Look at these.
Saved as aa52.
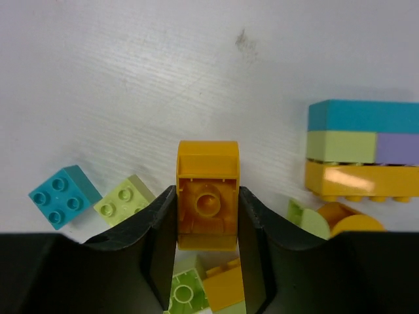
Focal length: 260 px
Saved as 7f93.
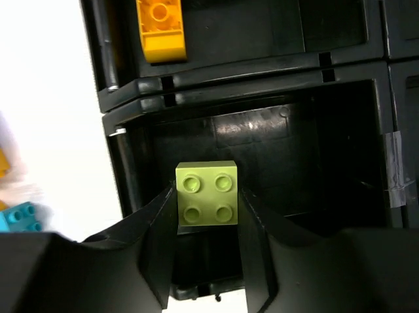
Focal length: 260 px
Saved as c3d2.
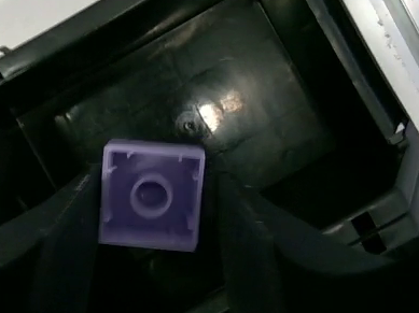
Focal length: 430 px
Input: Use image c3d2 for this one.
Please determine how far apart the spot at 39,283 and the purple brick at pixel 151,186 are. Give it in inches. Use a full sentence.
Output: The spot at 39,283 and the purple brick at pixel 151,186 sit about 2.7in from each other.
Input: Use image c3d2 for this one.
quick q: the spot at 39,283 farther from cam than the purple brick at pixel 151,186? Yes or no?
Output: no
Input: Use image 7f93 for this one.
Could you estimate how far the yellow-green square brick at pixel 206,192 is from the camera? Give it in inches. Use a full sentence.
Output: The depth of the yellow-green square brick at pixel 206,192 is 5.3in.
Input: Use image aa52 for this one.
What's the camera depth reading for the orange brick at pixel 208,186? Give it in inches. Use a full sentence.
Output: The estimated depth of the orange brick at pixel 208,186 from the camera is 5.4in.
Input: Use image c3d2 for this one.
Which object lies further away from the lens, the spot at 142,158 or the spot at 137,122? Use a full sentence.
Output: Out of the spot at 142,158 and the spot at 137,122, the one further from the camera is the spot at 137,122.
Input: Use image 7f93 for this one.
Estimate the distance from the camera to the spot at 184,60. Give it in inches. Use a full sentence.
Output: The distance between the lens and the spot at 184,60 is 8.3in.
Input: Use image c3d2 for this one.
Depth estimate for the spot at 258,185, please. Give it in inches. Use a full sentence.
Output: The distance between the lens and the spot at 258,185 is 9.1in.
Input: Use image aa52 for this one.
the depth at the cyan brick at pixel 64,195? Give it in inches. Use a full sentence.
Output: The camera's distance to the cyan brick at pixel 64,195 comes out to 6.7in.
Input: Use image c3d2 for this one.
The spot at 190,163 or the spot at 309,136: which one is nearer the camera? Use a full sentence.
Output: Checking the spot at 190,163 against the spot at 309,136, the one with less depth is the spot at 190,163.
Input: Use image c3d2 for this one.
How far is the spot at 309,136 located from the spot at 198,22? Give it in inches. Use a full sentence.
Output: Measured in 3D, the distance from the spot at 309,136 to the spot at 198,22 is 3.3in.
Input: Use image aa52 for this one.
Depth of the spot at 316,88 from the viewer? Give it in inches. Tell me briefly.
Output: The spot at 316,88 lies at roughly 7.2in from the camera.
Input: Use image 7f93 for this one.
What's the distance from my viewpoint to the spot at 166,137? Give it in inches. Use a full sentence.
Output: The distance from the camera to the spot at 166,137 is 8.6in.
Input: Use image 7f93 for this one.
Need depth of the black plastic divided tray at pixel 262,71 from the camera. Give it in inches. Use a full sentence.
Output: The camera is separated from the black plastic divided tray at pixel 262,71 by 5.5in.
